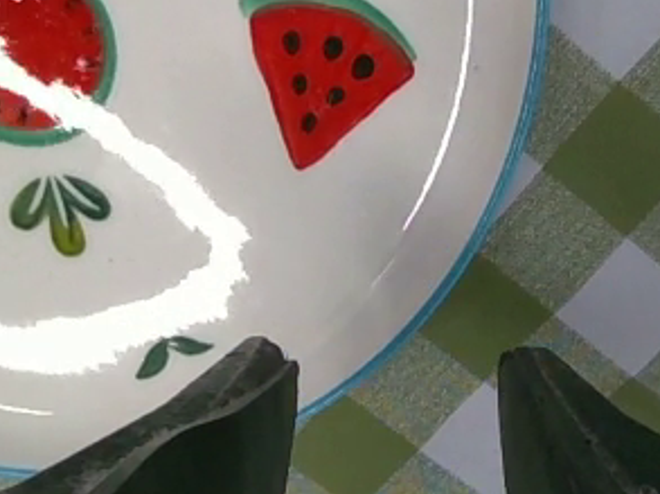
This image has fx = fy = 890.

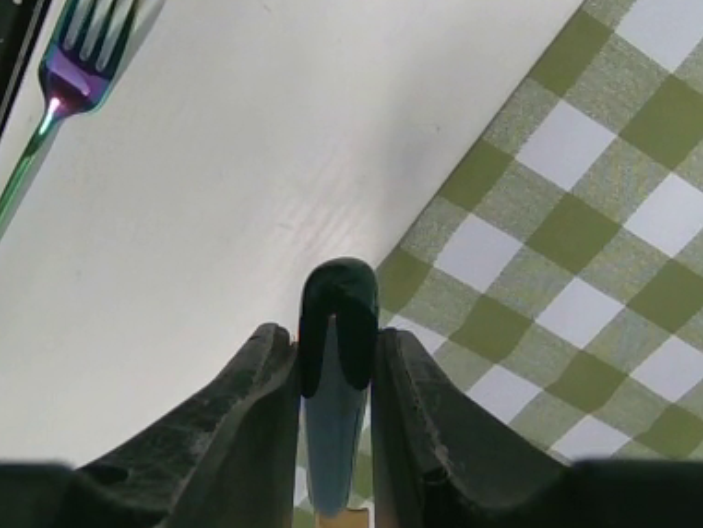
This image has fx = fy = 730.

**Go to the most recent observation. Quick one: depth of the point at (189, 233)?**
The z-distance from the camera to the point at (189, 233) is 27.1cm.

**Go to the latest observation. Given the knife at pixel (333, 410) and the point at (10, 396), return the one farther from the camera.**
As for the knife at pixel (333, 410) and the point at (10, 396), the farther away is the point at (10, 396).

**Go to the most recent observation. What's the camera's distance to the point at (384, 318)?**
Along the camera's viewing axis, the point at (384, 318) is 28.1cm out.

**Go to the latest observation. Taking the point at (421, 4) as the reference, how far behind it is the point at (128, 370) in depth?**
The depth offset of the point at (128, 370) relative to the point at (421, 4) is 9.0cm.

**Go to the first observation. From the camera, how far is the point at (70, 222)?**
From the lens, the point at (70, 222) is about 19.5cm away.

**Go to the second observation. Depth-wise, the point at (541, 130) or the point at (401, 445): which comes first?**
Of the point at (401, 445) and the point at (541, 130), the one nearer the lens is the point at (401, 445).

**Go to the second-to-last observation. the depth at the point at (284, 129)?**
From where the picture was taken, the point at (284, 129) is about 18.3cm away.

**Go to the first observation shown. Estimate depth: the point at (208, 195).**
From the lens, the point at (208, 195) is about 18.9cm away.

